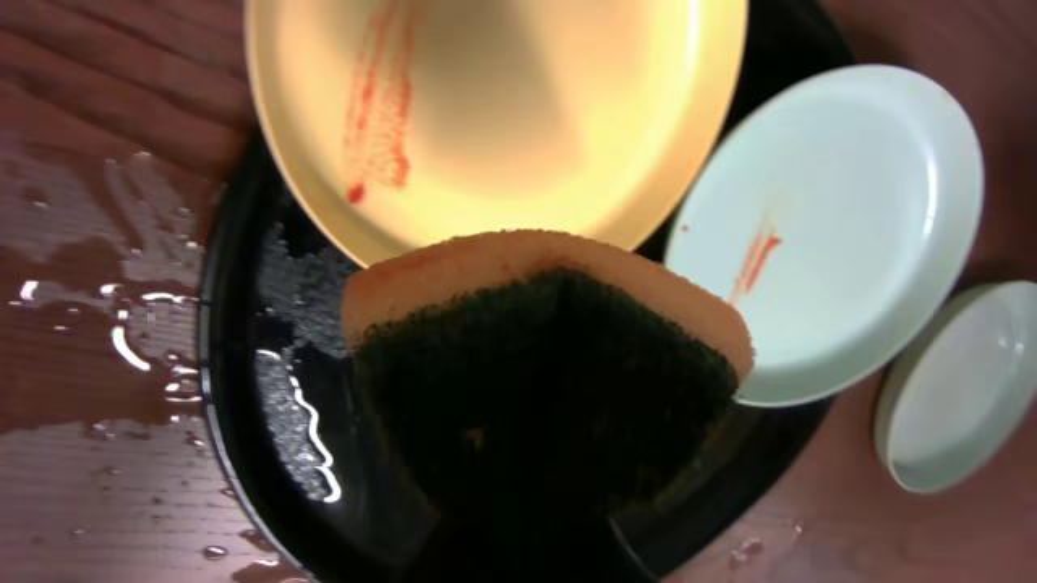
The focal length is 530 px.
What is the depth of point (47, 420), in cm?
19.7
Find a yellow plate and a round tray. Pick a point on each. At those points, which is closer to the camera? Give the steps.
Yellow plate: pixel (480, 115), depth: about 20.3 cm
Round tray: pixel (329, 502), depth: about 24.8 cm
Comparison: 20.3 < 24.8
Closer: yellow plate
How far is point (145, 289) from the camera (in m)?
0.20
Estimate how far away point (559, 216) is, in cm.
23.1
